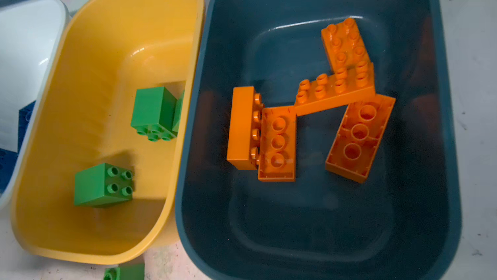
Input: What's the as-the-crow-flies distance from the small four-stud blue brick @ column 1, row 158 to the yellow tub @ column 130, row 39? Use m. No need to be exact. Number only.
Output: 0.21
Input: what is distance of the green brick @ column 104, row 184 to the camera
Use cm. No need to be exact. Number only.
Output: 21
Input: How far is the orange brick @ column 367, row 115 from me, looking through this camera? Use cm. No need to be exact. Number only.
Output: 18
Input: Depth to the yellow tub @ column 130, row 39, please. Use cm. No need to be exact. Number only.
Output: 27
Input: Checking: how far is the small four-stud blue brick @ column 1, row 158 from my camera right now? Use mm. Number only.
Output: 271
